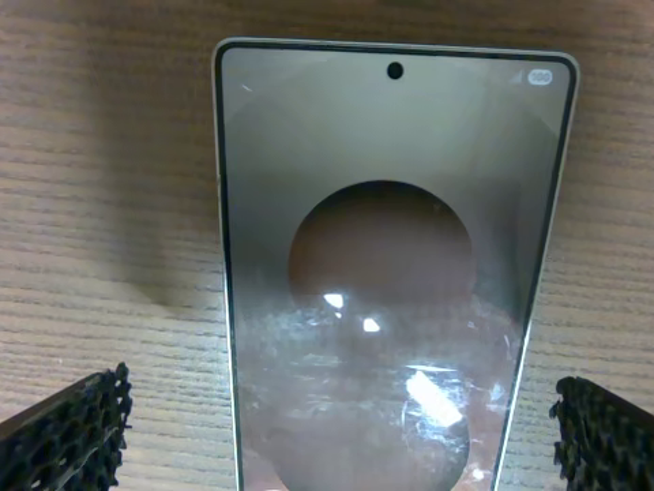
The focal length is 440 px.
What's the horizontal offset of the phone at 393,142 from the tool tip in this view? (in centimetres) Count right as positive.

+1.0

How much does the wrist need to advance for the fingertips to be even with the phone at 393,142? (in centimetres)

2.8

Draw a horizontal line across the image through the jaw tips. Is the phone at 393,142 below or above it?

above

